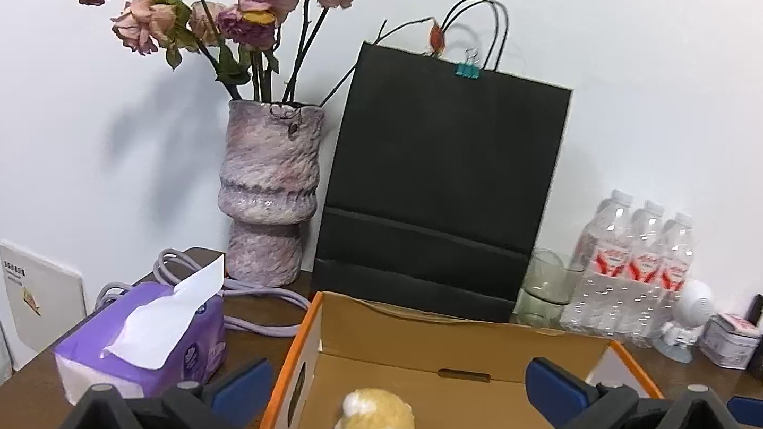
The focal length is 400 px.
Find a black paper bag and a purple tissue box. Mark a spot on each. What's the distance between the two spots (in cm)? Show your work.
Black paper bag: at (443, 166), depth ≈ 44.7 cm
Purple tissue box: at (83, 361), depth ≈ 21.5 cm
Difference across the image ≈ 33.5 cm
Depth difference = 44.7 − 21.5 = 23.2 cm
Total distance = √(difference across the image² + depth difference²) = √(33.5² + 23.2²) = 40.7 cm
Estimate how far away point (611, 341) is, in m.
0.40
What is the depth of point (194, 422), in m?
0.07
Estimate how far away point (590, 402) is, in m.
0.10
